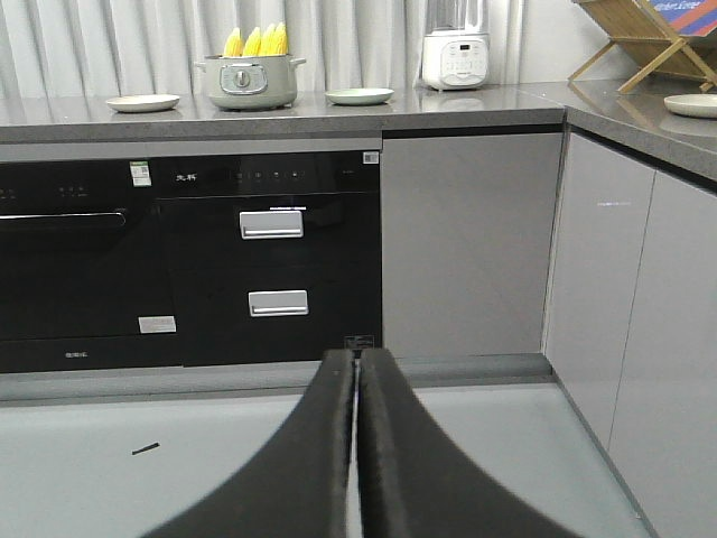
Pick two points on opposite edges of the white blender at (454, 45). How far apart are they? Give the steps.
True span ≈ 20.4 cm
Edge pixels: (424, 45), (487, 45)
Span in pixels = 487 - 424 = 63 px
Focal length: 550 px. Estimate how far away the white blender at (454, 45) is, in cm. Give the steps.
Depth = focal length · true span / span in pixels = 550 · 20.4 / 63 = 178.1 cm
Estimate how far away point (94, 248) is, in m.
1.510
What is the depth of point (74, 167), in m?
1.427
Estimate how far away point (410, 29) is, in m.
1.904
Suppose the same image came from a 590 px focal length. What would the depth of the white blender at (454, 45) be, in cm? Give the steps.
Depth = focal length · true span / span in pixels = 590 · 20.4 / 63 = 191.0 cm
